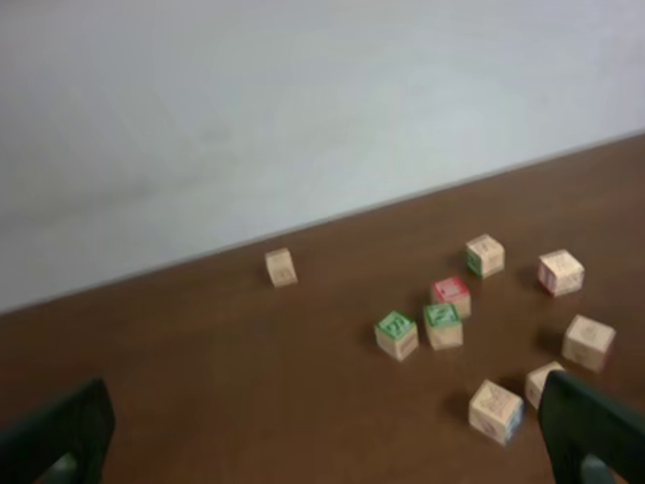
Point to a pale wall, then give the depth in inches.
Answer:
(235, 123), 21.8 inches
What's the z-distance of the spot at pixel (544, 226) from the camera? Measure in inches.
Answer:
21.4 inches
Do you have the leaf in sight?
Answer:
nope
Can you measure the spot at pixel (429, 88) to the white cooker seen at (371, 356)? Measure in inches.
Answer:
not in view
